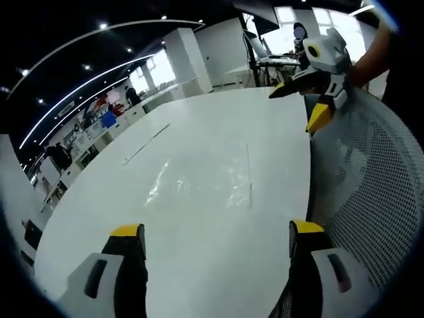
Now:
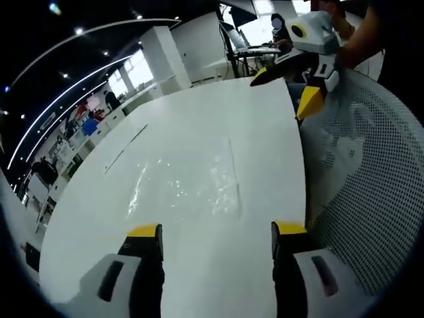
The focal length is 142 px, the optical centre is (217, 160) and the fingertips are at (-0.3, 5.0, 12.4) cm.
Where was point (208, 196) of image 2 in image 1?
[223, 192]
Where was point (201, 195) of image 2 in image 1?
[216, 191]
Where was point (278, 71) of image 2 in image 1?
[295, 86]
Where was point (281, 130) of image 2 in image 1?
[293, 140]
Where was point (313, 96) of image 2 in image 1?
[322, 112]
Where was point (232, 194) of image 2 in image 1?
[245, 192]
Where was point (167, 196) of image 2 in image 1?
[185, 190]
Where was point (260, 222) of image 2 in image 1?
[267, 218]
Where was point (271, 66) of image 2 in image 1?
[289, 81]
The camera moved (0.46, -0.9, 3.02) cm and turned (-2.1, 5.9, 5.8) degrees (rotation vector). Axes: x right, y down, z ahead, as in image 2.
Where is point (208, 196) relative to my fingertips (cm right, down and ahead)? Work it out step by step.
In image 1: (223, 192)
Lens distortion: small
Corrected for the turn = (223, 192) rotated by (2.1, -5.9, -5.8) degrees = (211, 187)
Shift in y = 187 - 196 = -9 px, too small to triangulate
Depth ≈ 22.1 cm
Right of the camera = (x - centre x) · depth / focal length = (208 - 217) · 22.1 / 142 = -1.4 cm
Down from the camera = (y - centre y) · depth / focal length = (196 - 160) · 22.1 / 142 = 5.6 cm
Offset = (right, down, depth) - fingertips = (-1.4, 5.6, 22.1) - (-0.3, 5.0, 12.4) = (-1.1, 0.6, 9.7) cm
Would closing now pinch that exact spot? no
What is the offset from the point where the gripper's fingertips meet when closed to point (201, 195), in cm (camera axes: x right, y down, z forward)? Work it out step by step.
In image 1: (216, 191)
Lens distortion: small
Corrected for the turn = (216, 191) rotated by (2.1, -5.9, -5.8) degrees = (204, 186)
Shift in y = 186 - 195 = -9 px, too small to triangulate
Depth ≈ 22.7 cm
Right of the camera ≈ -2.7 cm
Down from the camera ≈ 5.7 cm
Offset = (right, down, depth) - fingertips = (-2.7, 5.7, 22.7) - (-0.3, 5.0, 12.4) = (-2.4, 0.7, 10.3) cm
Would closing now pinch that exact spot? no
